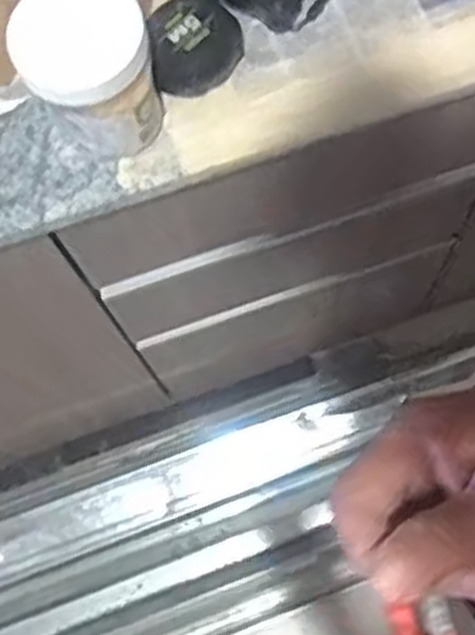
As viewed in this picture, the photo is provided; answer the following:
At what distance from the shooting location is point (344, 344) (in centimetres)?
142.6

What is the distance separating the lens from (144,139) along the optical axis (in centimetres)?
55.4

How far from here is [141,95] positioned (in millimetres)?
519

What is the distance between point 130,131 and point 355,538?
30.6cm

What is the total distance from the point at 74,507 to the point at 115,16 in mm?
1011

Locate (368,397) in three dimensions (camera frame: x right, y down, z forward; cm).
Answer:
(21.5, 12.6, 145.0)

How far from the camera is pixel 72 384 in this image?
100.8cm

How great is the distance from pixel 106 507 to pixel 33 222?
882mm

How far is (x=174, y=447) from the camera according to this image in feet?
4.708

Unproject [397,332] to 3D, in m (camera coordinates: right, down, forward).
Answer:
(0.265, 0.020, 1.444)

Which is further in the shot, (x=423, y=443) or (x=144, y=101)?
(x=144, y=101)

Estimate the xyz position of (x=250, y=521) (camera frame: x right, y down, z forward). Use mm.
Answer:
(21, 299, 1375)

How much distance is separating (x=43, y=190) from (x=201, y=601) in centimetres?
96.4

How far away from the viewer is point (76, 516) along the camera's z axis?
137.2 cm

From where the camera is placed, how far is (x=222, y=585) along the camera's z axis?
1.365m

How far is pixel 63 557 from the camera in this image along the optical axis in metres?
1.376

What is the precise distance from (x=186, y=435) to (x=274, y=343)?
0.209m

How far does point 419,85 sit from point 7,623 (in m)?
1.117

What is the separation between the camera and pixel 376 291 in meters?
1.141
